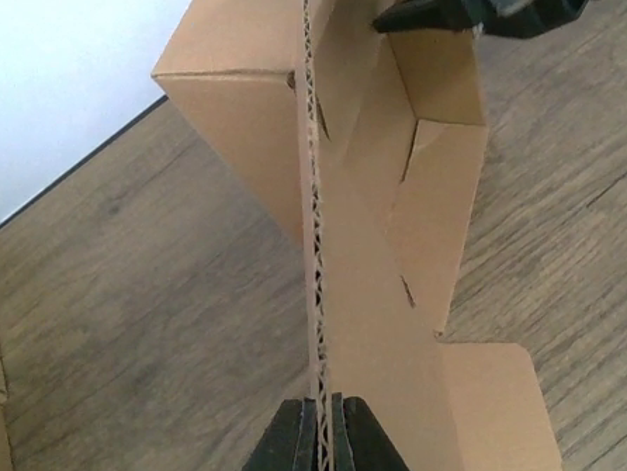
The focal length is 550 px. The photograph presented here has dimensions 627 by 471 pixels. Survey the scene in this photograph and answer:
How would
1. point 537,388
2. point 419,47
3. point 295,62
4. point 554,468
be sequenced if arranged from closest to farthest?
point 295,62
point 554,468
point 537,388
point 419,47

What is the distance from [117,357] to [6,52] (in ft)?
1.049

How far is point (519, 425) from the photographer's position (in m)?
0.337

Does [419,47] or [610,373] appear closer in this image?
[610,373]

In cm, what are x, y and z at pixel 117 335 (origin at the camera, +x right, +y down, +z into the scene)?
(-17.2, 8.7, 48.5)

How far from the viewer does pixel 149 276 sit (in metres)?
0.505

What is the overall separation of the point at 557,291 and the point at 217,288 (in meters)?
0.267

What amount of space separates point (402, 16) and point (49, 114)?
506 millimetres

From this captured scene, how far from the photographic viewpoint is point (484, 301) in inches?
15.08

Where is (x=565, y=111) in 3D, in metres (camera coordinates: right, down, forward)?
(0.200, -0.098, 0.431)

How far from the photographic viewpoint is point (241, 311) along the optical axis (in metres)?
0.451

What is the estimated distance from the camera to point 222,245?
0.491 metres

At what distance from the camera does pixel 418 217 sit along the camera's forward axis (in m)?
0.417

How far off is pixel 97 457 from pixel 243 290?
0.173 meters

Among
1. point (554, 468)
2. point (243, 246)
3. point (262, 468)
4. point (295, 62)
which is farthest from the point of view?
point (243, 246)

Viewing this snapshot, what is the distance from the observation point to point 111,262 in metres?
0.531

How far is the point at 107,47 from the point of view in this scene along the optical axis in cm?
58.5

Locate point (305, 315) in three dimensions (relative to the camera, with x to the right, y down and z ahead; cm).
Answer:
(-0.6, 6.2, 42.8)

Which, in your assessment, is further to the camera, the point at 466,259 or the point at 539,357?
the point at 466,259

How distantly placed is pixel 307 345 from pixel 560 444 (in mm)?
182

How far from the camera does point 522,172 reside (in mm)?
420

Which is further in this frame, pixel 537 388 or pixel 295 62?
pixel 537 388

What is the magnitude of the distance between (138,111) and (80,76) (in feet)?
0.258
